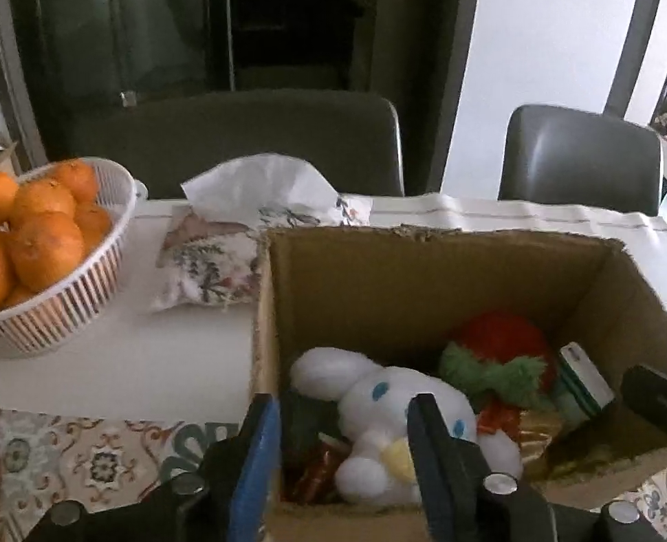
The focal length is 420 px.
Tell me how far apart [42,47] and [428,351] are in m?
1.59

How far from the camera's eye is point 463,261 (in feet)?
0.81

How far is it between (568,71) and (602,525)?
61.16 inches

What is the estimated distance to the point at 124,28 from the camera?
1.10 m

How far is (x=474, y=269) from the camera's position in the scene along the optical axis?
0.25 meters

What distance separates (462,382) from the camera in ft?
0.84

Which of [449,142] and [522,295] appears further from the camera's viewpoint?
[449,142]

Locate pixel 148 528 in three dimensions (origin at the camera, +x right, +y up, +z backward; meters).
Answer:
(-0.035, -0.047, -0.063)

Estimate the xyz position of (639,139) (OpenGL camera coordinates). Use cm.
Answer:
(54.8, 24.8, -59.2)

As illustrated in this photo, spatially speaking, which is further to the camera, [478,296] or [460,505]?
[478,296]

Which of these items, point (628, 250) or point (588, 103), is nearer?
point (628, 250)

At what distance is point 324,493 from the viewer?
21.2 centimetres

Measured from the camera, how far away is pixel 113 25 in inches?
42.82

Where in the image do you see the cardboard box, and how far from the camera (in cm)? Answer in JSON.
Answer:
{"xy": [417, 278], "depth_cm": 25.6}

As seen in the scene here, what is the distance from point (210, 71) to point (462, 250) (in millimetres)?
1281

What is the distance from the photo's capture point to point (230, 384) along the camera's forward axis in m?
0.33

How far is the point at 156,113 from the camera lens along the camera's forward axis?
0.47 metres

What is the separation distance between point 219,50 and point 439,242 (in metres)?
1.26
